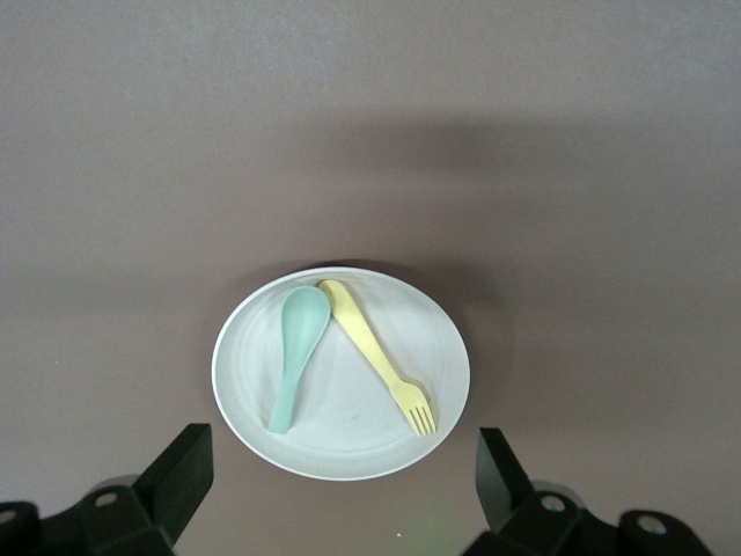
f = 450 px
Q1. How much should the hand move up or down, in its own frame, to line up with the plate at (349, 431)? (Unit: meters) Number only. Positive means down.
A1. 0.089

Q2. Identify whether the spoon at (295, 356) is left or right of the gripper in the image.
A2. left

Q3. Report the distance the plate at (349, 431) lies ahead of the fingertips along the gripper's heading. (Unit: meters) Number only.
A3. 0.224

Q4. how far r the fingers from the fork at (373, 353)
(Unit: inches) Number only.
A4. 7.5

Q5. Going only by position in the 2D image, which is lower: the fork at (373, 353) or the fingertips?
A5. The fingertips.

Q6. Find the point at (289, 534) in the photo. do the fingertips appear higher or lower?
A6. Higher.

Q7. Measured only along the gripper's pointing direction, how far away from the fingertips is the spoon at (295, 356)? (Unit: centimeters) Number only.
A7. 18.6

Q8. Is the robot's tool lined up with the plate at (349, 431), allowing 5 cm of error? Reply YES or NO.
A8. NO.

